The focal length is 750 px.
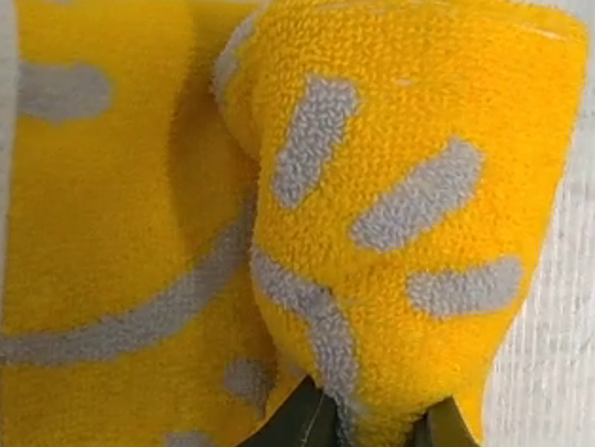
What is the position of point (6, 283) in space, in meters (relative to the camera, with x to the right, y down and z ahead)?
(-0.048, 0.010, 0.132)

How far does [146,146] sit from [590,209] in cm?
12.3

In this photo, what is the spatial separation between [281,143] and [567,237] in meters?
0.111

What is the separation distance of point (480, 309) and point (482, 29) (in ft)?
0.142

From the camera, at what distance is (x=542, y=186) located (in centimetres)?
12.0

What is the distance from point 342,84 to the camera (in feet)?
0.367

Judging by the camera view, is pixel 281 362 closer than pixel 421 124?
No

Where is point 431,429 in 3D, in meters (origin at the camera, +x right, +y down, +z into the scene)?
(0.020, 0.031, 0.108)

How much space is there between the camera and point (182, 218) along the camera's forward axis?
143mm

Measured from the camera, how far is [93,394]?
0.140 m

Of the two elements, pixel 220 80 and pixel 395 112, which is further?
pixel 220 80

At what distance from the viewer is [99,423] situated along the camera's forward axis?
140 millimetres

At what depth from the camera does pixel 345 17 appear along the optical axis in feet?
0.366

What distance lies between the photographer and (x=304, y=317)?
0.395ft

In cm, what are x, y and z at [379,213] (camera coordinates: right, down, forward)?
(1.3, -0.1, 11.3)

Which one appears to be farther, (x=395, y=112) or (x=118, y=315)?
(x=118, y=315)

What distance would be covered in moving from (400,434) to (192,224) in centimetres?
5.6

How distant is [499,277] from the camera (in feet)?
0.390

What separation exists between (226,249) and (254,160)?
0.020m

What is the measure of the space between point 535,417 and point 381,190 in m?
0.116

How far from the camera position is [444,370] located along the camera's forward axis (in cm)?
11.8
